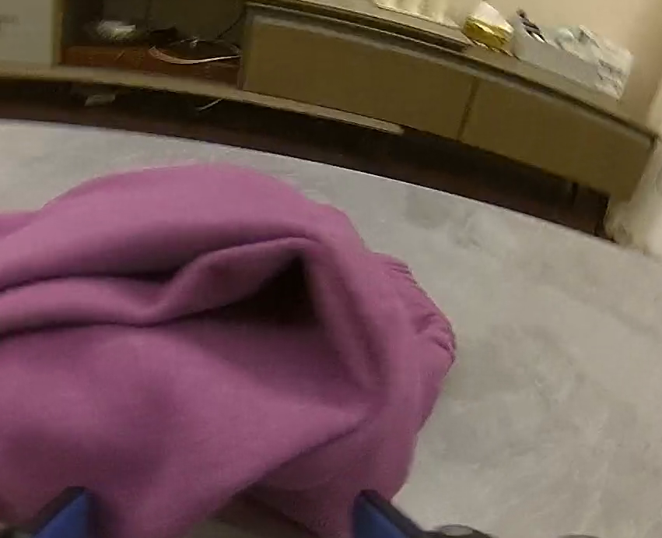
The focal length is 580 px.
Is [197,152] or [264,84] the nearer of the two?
[197,152]

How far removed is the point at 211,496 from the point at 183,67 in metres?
1.430

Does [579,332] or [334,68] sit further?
[334,68]

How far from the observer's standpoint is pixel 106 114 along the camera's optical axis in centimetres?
149.2

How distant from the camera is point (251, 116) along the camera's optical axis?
1.615m

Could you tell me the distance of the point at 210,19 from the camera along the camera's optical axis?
4.949 feet

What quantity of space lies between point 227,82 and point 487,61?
2.129ft

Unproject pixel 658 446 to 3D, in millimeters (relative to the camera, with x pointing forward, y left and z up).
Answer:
(311, -212, -98)

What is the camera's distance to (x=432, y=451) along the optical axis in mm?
260

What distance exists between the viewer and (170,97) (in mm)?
1628

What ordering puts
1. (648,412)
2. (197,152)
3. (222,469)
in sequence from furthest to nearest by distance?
1. (197,152)
2. (648,412)
3. (222,469)

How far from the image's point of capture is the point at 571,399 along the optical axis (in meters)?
0.321

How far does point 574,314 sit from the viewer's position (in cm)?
40.0

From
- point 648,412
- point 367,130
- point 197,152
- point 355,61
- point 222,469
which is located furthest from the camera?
point 367,130

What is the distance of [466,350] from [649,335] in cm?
20.0

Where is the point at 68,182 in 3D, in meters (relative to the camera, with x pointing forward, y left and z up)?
(0.370, 0.178, 0.065)

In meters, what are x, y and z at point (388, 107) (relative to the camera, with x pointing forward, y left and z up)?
(1.407, -0.152, 0.405)

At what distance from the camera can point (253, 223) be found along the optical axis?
0.448 ft

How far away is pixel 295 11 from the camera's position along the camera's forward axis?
130.5 centimetres

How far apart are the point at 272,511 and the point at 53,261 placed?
13.3cm

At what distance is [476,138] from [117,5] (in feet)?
3.452

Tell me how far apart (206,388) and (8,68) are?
1.524 meters

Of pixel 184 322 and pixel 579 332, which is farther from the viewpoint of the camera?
pixel 579 332
